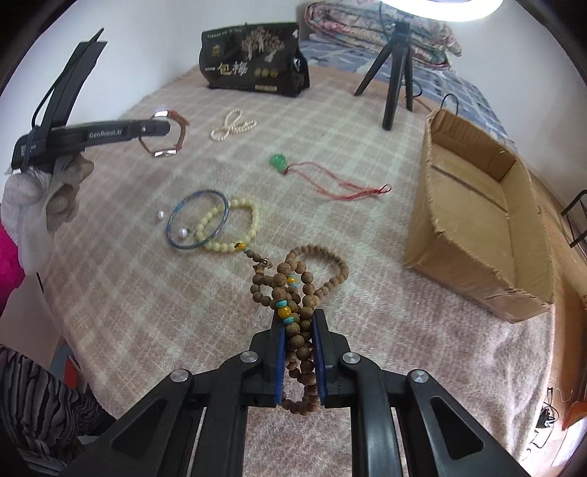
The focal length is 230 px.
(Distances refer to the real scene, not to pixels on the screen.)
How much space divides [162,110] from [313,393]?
526 millimetres

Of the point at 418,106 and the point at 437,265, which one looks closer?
the point at 437,265

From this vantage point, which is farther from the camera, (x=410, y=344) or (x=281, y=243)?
(x=281, y=243)

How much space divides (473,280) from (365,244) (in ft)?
0.332

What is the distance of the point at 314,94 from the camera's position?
342 mm

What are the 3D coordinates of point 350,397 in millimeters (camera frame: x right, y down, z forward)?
(18, 47, 62)

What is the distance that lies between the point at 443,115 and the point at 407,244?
0.232 m

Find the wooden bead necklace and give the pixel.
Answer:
[301,289]

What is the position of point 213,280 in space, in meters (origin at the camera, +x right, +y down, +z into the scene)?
(-0.068, 0.021, 0.180)

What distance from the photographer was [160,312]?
0.547 feet

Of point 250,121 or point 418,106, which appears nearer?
point 250,121

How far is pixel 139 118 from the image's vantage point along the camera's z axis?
33.5cm

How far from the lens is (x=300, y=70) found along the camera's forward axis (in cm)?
30.3

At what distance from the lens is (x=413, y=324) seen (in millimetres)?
161

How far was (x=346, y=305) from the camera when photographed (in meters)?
0.171

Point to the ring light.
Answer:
[440, 5]

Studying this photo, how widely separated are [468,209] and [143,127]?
0.368m

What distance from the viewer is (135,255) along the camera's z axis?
0.627 ft

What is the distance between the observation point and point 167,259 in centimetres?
18.9
